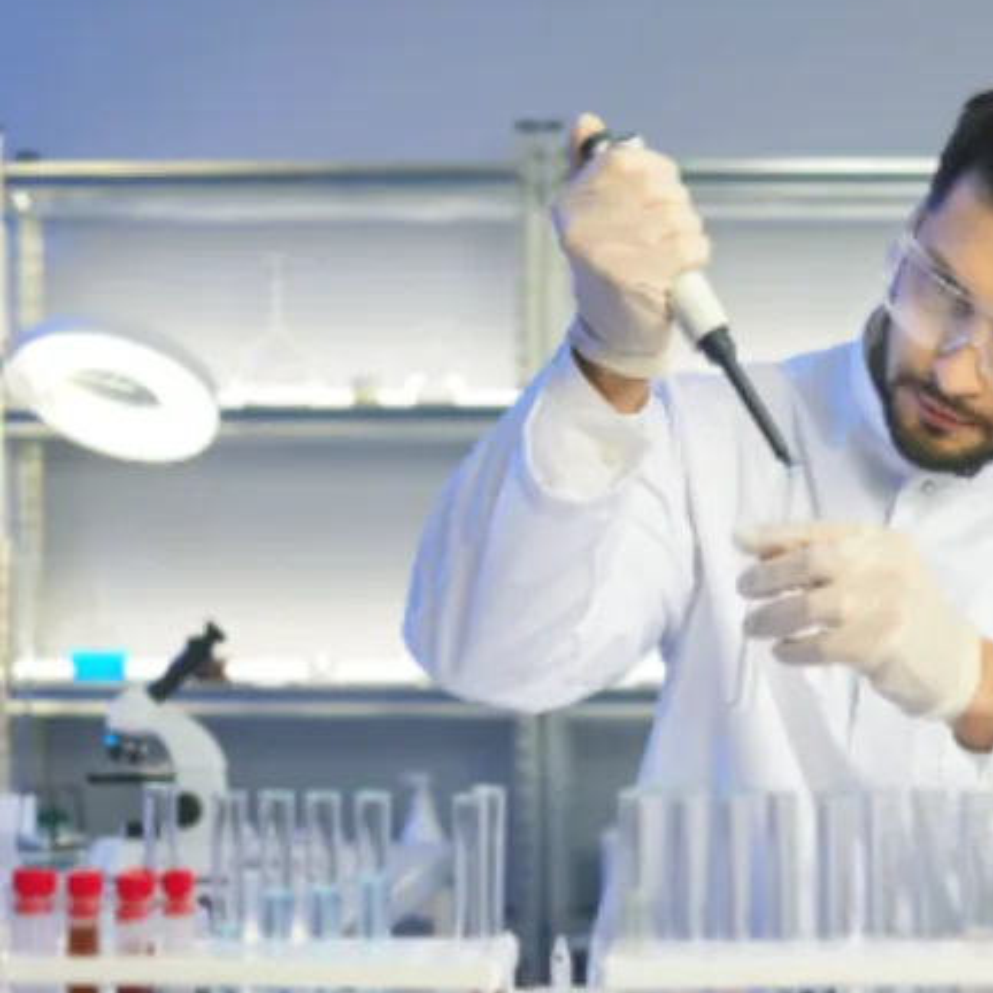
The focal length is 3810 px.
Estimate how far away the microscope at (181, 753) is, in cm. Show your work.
Edges: (196, 633), (200, 876)
True size: about 24.7 cm
Size in the image = sqrt((200 - 196)^2 + (876 - 633)^2) = 243 px
Depth = focal length * true size / size in the image = 3810 * 24.7 / 243 = 387.3 cm
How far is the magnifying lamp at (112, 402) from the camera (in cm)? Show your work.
Edges: (4, 368), (220, 418)
True size: about 21.3 cm
Size in the image = sqrt((220 - 4)^2 + (418 - 368)^2) = 222 px
Depth = focal length * true size / size in the image = 3810 * 21.3 / 222 = 365.6 cm
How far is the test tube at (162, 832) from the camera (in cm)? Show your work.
Edges: (159, 782), (159, 872)
True size: about 4.7 cm
Size in the image = 872 - 782 = 90 px
Depth = focal length * true size / size in the image = 3810 * 4.7 / 90 = 199.0 cm
